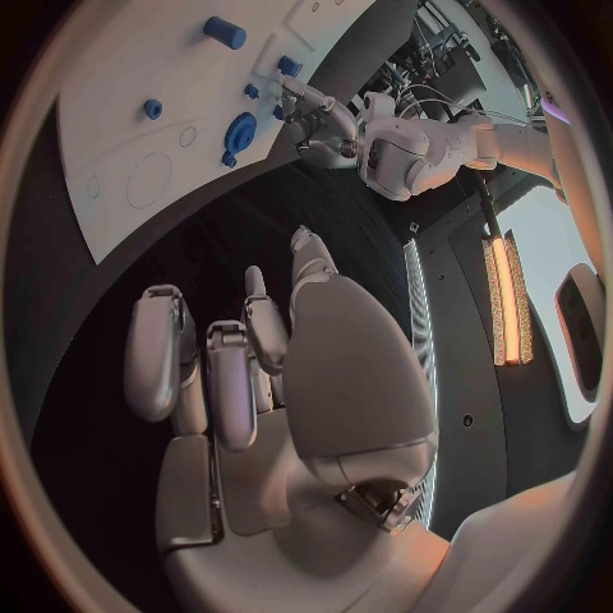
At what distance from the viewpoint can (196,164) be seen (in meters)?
0.196

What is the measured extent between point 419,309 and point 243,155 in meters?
1.903

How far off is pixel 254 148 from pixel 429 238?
8.038 feet

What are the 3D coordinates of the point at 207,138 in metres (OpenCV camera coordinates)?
(-0.134, -0.190, 0.178)

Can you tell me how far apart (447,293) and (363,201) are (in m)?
1.212

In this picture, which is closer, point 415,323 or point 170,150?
point 170,150

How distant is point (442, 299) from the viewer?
1359 mm

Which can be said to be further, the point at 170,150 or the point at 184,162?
the point at 184,162

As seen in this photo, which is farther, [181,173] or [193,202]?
[193,202]

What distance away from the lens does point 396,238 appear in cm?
228.2

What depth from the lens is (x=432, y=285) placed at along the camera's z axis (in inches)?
61.23

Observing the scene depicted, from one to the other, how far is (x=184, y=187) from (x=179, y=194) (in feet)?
0.041

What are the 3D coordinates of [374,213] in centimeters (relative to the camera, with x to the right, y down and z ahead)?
(89.6, -91.2, 189.9)

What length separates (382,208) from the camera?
2210 mm

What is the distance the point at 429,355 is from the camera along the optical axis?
1.244m

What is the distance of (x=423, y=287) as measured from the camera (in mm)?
1664

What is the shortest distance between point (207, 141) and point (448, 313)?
183.0 centimetres

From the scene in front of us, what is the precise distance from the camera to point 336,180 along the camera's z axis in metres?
1.448

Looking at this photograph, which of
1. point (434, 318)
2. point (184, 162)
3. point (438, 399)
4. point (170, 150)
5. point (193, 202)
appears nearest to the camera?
point (170, 150)

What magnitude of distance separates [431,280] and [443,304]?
360 mm

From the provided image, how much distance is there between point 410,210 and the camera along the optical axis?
6.593 ft

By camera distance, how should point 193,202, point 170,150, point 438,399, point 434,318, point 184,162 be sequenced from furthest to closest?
point 434,318
point 438,399
point 193,202
point 184,162
point 170,150

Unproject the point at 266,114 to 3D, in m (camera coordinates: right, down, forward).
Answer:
(-0.066, -0.284, 0.238)
